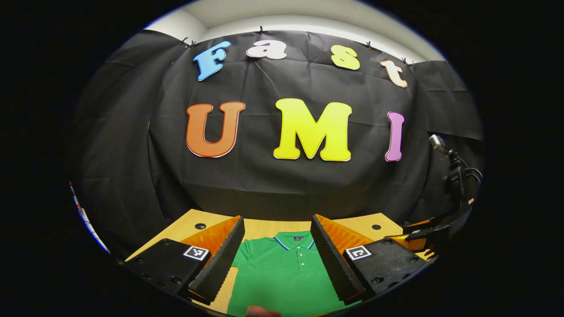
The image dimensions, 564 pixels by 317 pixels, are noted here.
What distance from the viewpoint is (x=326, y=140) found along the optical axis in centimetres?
57.2

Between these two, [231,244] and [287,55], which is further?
[287,55]

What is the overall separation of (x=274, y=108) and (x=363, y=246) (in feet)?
2.002

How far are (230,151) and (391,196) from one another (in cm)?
91.7

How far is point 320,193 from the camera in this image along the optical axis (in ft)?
1.978

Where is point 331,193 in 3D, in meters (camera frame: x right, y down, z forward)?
(0.231, 0.165, 0.605)

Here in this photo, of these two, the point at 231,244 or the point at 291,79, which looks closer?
the point at 231,244

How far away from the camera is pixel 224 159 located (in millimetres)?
591

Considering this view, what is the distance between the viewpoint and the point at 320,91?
22.00 inches

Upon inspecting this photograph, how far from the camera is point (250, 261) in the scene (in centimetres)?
33.3

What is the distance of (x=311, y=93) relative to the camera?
561mm

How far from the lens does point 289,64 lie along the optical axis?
1.811 feet

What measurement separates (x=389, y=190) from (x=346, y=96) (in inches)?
24.45

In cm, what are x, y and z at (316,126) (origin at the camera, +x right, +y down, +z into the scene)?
(14.9, -16.8, 56.7)

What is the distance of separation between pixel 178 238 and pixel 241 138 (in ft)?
1.838

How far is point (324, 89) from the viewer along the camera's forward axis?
1.828ft

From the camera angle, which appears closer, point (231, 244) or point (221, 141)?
point (231, 244)

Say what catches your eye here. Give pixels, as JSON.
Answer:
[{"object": "shirt", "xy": [282, 273]}]
